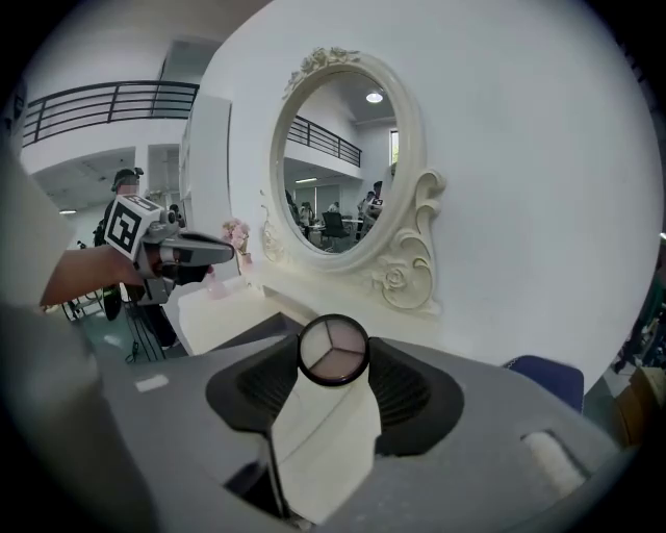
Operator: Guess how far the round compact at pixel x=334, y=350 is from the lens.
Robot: about 0.101 m
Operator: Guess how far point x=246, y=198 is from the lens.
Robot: about 0.740 m
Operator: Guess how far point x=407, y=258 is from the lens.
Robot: about 0.327 m
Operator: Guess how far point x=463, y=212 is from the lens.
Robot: about 0.250 m
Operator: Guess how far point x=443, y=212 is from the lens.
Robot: about 0.273 m
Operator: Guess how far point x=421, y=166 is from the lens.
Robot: about 0.251 m
